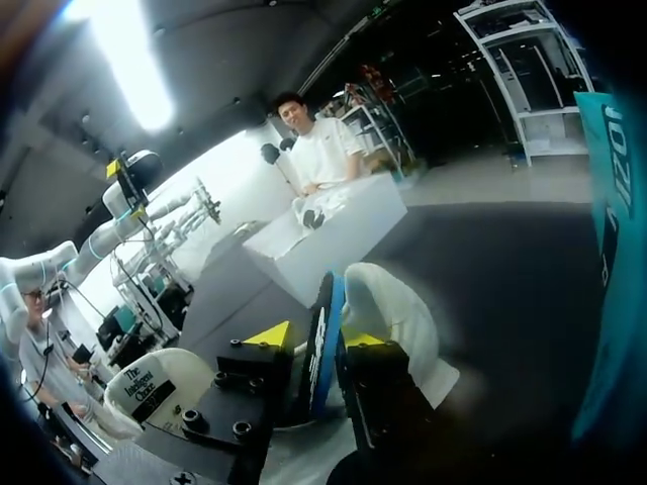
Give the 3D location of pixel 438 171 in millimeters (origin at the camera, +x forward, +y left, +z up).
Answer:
(2741, -1851, 1123)

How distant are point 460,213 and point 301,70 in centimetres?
445.9

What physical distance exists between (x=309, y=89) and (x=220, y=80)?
201.7 centimetres

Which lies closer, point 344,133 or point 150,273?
point 344,133

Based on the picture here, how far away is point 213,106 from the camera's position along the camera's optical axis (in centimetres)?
351.5

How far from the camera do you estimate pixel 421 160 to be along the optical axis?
3.009m

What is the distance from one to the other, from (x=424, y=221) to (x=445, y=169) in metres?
3.077

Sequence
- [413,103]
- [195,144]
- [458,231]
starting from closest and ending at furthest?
[458,231] < [413,103] < [195,144]

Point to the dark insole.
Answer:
[324,314]

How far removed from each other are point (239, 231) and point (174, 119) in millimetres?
3166

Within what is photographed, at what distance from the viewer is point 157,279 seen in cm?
277.2

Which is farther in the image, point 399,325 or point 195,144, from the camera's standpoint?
point 195,144

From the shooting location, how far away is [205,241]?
383.9 cm

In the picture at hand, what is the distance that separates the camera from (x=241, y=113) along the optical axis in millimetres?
4123

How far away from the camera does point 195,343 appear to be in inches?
18.09

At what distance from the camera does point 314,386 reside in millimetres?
86

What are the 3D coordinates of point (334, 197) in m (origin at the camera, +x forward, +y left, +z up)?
(0.496, -0.041, 0.112)

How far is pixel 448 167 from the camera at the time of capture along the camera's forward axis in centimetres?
262.5
